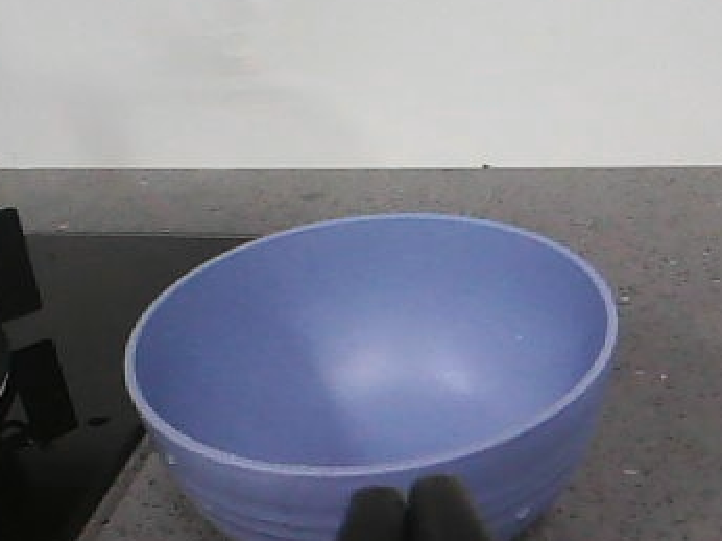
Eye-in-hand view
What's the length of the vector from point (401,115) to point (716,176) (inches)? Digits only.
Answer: 7.2
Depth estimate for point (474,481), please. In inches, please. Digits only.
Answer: 9.9
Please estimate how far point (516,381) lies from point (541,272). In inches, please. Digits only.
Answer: 1.7
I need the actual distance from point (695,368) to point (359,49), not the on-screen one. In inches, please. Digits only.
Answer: 11.2
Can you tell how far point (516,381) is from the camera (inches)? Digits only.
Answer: 14.3
